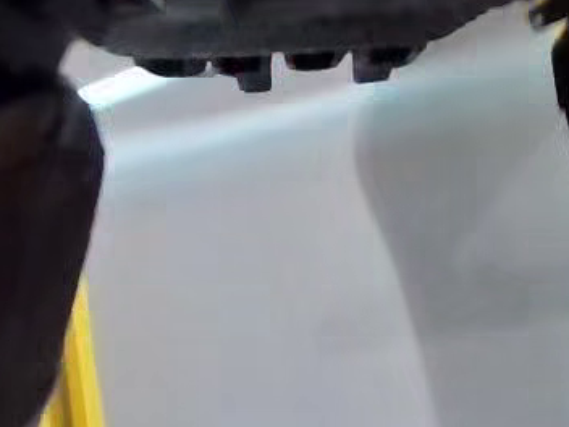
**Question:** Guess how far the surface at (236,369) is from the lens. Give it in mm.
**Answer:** 874

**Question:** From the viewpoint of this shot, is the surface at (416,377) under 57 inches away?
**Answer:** yes

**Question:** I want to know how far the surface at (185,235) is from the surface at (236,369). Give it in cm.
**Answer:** 25.0

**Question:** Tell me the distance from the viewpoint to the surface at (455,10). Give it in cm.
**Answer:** 6.9

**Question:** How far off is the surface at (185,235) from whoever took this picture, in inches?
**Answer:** 35.6

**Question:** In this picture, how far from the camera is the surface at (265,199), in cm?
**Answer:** 87.2

